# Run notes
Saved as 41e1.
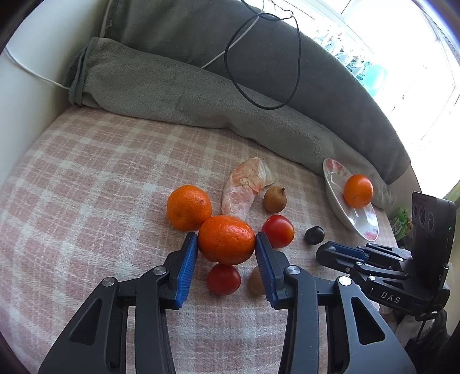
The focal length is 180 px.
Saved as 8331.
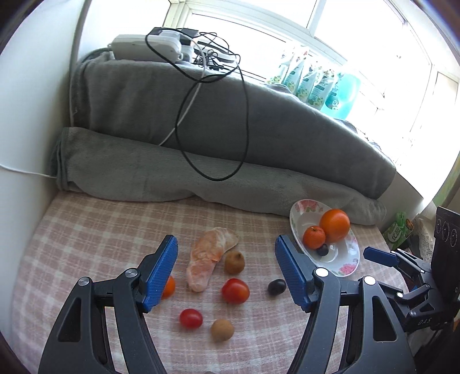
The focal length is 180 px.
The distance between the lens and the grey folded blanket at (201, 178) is 261 millimeters.
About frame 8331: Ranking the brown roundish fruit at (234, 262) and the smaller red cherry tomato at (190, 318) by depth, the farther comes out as the brown roundish fruit.
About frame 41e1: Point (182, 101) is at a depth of 204 millimeters.
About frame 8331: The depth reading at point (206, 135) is 270 millimeters.
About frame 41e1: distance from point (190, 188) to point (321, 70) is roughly 272 millimeters
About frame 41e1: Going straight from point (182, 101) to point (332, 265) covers 261 millimeters.
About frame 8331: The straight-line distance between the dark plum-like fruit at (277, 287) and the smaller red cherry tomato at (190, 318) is 115 millimeters.
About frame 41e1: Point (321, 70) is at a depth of 204 millimeters.
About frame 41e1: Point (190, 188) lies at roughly 132 millimeters from the camera.
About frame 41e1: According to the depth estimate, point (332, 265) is 149 millimeters from the camera.
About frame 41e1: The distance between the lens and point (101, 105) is 171 millimeters.
